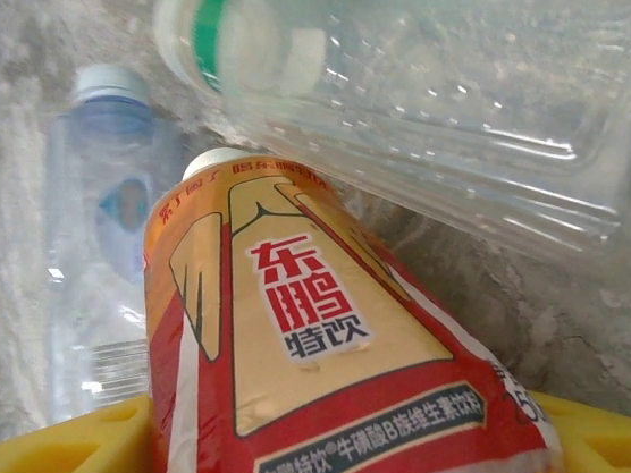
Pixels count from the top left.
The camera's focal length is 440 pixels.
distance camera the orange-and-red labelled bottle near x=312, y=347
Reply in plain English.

The orange-and-red labelled bottle near x=312, y=347 is at a depth of 6.7 cm.

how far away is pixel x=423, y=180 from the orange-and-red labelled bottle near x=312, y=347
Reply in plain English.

In the real scene, the orange-and-red labelled bottle near x=312, y=347 and pixel x=423, y=180 are separated by 8.0 cm, point to point.

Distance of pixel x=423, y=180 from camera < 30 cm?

yes

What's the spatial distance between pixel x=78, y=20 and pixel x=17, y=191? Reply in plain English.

In the real scene, pixel x=78, y=20 and pixel x=17, y=191 are separated by 16.0 cm, point to point.

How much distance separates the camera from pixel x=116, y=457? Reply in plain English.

Along the camera's viewing axis, pixel x=116, y=457 is 6.6 cm out.

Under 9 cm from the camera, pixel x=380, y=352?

yes

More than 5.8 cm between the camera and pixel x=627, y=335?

yes

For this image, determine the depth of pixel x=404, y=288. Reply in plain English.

Measured from the camera, pixel x=404, y=288 is 8.0 cm away.

